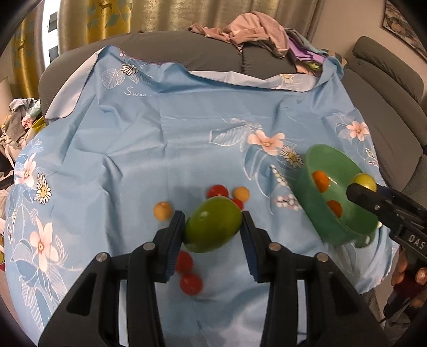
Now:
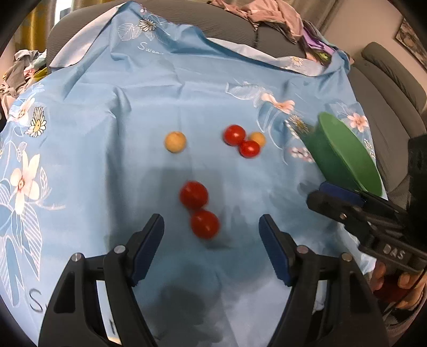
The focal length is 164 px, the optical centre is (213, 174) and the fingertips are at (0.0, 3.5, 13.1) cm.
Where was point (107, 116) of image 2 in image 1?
[100, 193]
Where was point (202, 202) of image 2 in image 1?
[188, 267]
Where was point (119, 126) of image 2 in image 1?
[113, 198]
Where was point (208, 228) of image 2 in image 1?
[193, 288]
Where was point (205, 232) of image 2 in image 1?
[191, 291]
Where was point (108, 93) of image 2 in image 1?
[99, 167]
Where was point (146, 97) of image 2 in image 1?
[135, 161]
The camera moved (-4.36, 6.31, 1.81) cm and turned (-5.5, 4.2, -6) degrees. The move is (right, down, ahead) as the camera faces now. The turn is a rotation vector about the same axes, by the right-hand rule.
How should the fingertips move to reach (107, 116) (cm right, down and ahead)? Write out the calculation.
In image 1: (100, 193)
Lens distortion: too large to triangulate
Estimated depth ≈ 16.2 cm
Right of the camera ≈ -13.2 cm
Down from the camera ≈ -7.2 cm
From the fingertips = (right, down, depth) − fingertips = (-13.2, -7.2, 16.2) − (0.0, 3.5, 13.1) = (-13.2, -10.7, 3.1) cm
Between the fingers? no
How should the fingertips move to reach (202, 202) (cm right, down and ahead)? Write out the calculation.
In image 1: (188, 267)
Lens distortion: too large to triangulate
Estimated depth ≈ 15.8 cm
Right of the camera = (x − centre x) × depth / focal length = (202 − 213) × 15.8 / 164 = -1.1 cm
Down from the camera = (y − centre y) × depth / focal length = (202 − 174) × 15.8 / 164 = 2.7 cm
From the fingertips = (right, down, depth) − fingertips = (-1.1, 2.7, 15.8) − (0.0, 3.5, 13.1) = (-1.1, -0.8, 2.7) cm
Between the fingers? no
